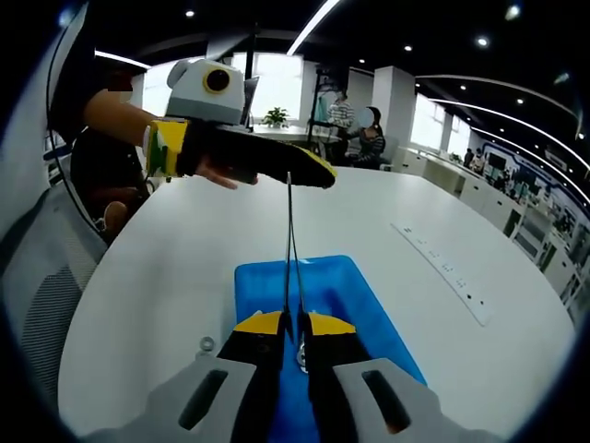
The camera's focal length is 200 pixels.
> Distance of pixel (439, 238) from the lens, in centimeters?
35.7 cm, roughly.
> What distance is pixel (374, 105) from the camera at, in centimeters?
It's about 353.0 cm away.
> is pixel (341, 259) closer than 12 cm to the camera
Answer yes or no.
No.
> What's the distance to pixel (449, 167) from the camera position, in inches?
Somewhere near 84.2 in.
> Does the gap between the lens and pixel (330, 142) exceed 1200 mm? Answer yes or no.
Yes.
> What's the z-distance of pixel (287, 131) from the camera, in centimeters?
Its depth is about 228.1 cm.
